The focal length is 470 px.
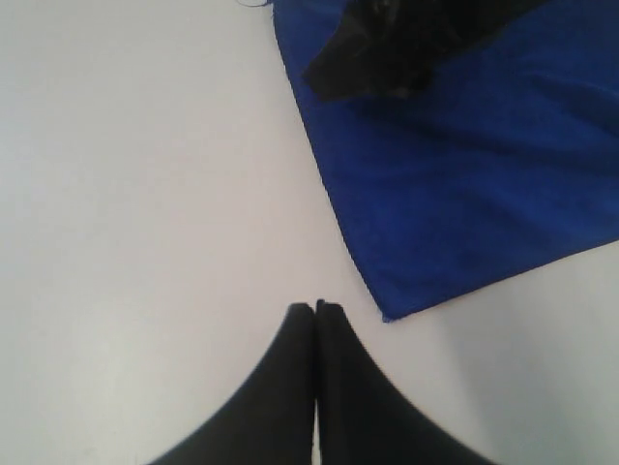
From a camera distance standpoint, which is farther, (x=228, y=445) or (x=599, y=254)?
(x=599, y=254)

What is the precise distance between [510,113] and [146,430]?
35.5cm

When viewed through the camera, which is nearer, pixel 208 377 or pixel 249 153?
pixel 208 377

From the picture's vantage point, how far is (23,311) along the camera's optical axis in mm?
336

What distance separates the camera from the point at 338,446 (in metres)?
0.064

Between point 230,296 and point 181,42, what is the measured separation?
0.232 m

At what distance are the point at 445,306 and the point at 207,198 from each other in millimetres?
195

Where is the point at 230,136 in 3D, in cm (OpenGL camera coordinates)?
(-6.3, 6.1, -39.0)

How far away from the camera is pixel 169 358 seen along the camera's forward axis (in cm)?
32.7

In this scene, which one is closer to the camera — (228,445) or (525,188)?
(228,445)

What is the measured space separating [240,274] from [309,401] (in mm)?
271

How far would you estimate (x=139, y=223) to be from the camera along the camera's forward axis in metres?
0.361

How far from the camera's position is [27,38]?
0.420m

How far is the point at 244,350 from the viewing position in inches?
12.97

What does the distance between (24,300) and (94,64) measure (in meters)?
0.203

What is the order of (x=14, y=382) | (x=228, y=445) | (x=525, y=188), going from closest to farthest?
(x=228, y=445) < (x=14, y=382) < (x=525, y=188)

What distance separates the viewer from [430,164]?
378 mm

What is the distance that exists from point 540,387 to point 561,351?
3.0 centimetres

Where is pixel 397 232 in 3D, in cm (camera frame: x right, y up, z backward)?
(6.8, -1.7, -35.9)

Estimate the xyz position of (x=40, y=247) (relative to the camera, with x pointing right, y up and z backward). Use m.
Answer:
(-0.197, -0.027, -0.353)

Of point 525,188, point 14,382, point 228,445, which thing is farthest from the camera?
point 525,188

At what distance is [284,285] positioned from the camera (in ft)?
1.136

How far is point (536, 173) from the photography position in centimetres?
37.6
